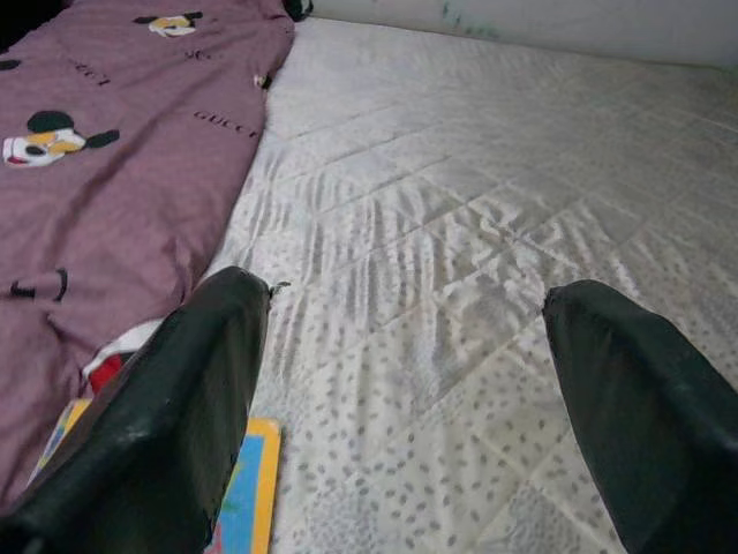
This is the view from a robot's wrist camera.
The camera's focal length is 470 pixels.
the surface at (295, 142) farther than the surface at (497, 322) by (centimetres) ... 23.1
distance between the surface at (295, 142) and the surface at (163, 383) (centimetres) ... 72.7
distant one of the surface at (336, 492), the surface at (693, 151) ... surface at (693, 151)
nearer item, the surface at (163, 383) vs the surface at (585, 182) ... surface at (163, 383)
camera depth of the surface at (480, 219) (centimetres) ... 65.4
